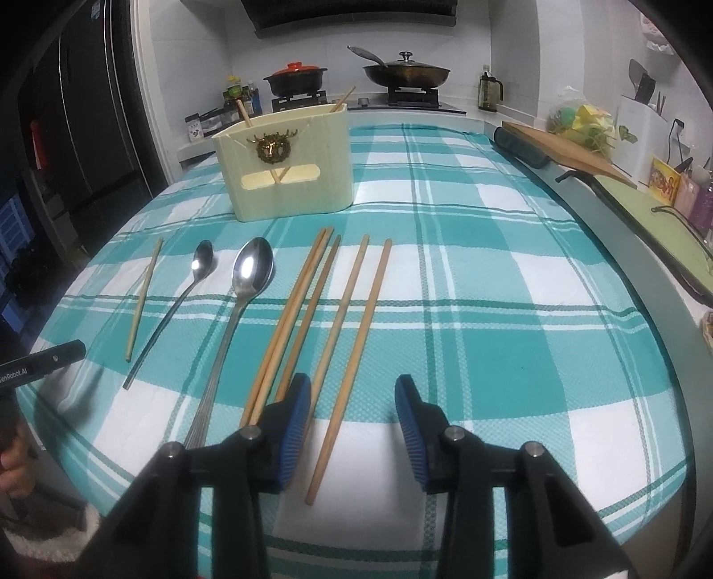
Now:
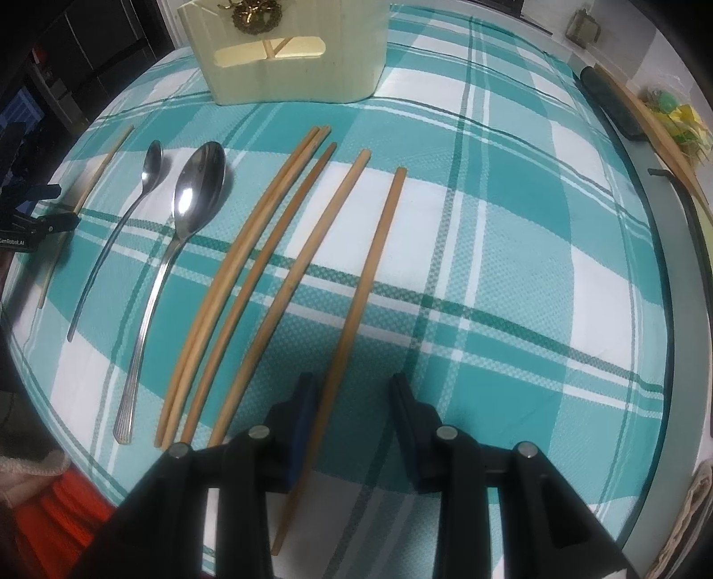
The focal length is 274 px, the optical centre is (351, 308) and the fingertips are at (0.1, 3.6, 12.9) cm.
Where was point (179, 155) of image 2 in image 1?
[222, 255]
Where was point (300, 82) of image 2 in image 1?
[304, 199]
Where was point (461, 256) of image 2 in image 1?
[438, 276]
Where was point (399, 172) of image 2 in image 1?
[387, 242]
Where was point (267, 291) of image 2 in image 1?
[321, 319]
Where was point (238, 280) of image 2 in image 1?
[298, 317]
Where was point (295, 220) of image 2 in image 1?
[328, 280]
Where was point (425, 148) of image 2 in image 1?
[398, 226]
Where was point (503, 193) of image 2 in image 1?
[455, 237]
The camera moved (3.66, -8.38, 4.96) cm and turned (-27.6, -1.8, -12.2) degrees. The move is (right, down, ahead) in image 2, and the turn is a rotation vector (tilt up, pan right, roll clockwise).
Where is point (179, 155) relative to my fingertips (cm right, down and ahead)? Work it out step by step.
Match in image 1: (222, 255)
Lens distortion: too large to triangulate
Depth by eye ≈ 17.2 cm
Right of the camera ≈ -14.7 cm
Down from the camera ≈ -13.0 cm
Offset = (right, down, depth) - fingertips = (-14.7, -13.0, 17.2) - (0.1, 3.6, 12.9) = (-14.8, -16.6, 4.3) cm
Would closing now pinch that exact spot? no
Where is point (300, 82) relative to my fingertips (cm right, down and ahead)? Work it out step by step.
Match in image 1: (304, 199)
Lens distortion: too large to triangulate
Depth by eye ≈ 16.3 cm
Right of the camera ≈ -4.2 cm
Down from the camera ≈ -18.3 cm
Offset = (right, down, depth) - fingertips = (-4.2, -18.3, 16.3) - (0.1, 3.6, 12.9) = (-4.3, -21.9, 3.4) cm
Would closing now pinch that exact spot? no
